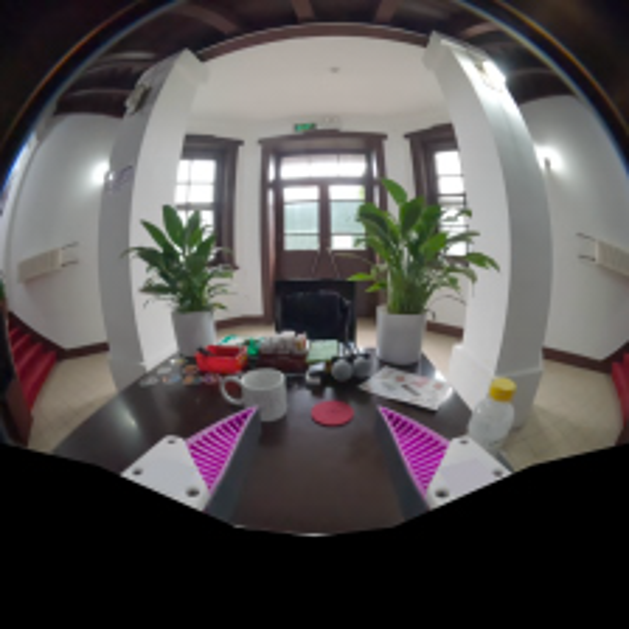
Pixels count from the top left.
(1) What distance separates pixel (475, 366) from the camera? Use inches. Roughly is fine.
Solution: 48 in.
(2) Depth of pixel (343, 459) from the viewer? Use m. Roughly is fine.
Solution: 0.36 m.
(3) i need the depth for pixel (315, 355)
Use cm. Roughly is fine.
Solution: 70 cm.
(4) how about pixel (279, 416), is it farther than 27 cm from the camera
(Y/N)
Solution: Y.
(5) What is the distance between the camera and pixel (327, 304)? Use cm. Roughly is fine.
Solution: 115 cm.
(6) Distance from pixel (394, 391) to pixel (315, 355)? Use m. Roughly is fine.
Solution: 0.25 m.
